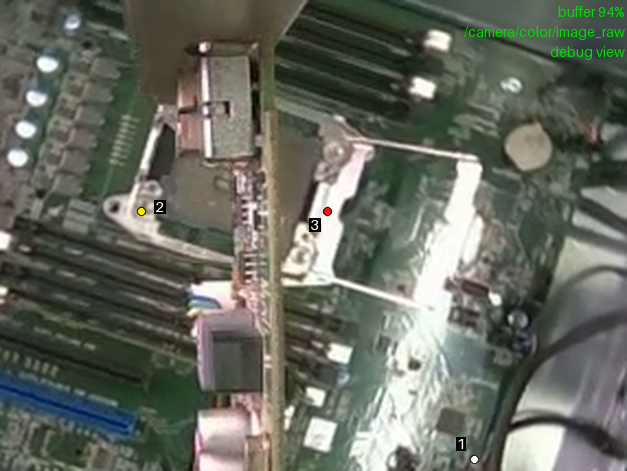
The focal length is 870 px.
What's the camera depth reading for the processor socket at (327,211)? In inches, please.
14.5 inches
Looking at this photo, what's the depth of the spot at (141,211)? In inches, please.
14.2 inches
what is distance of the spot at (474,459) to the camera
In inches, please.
15.2 inches
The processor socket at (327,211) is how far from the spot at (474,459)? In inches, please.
5.0 inches
